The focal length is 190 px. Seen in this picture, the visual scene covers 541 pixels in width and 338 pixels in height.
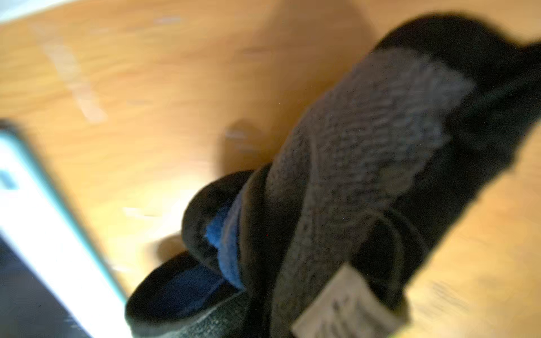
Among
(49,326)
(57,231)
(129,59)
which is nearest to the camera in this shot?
(129,59)

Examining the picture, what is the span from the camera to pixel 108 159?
83 millimetres

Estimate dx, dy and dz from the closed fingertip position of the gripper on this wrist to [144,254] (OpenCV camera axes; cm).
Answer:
(-7.0, -0.6, 1.0)

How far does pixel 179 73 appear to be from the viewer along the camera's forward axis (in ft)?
0.236

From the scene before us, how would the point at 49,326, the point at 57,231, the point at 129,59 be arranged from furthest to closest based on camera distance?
the point at 49,326
the point at 57,231
the point at 129,59

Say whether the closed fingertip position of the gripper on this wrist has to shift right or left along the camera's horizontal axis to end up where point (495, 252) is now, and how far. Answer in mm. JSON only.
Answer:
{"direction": "right", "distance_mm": 144}

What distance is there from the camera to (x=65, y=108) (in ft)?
0.243

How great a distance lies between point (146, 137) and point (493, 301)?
25.7 cm

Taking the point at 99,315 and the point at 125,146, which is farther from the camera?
the point at 99,315

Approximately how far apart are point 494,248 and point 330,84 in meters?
0.149

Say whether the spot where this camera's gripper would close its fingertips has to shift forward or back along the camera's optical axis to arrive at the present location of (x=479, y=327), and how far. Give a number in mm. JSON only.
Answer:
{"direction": "forward", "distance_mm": 63}

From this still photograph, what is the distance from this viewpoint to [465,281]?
13.2 cm

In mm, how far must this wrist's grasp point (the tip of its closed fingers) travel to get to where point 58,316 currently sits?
139

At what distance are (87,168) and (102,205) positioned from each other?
18 millimetres

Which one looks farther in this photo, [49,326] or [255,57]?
[49,326]

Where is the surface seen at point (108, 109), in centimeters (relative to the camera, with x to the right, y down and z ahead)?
(-6.5, -2.2, 7.5)

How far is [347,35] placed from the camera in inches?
2.77

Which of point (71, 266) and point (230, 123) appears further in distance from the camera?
point (71, 266)

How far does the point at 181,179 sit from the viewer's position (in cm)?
8.9

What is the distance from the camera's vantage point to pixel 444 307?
14.3 centimetres

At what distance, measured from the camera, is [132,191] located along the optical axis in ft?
0.293

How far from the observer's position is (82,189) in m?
0.087

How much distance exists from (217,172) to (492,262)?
0.185 m

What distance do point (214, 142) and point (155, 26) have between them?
42 millimetres

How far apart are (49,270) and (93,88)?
103 millimetres

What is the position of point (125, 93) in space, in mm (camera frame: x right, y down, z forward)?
(-56, -27, 73)

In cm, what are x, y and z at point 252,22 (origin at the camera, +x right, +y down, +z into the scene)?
(-0.6, -4.8, 6.7)
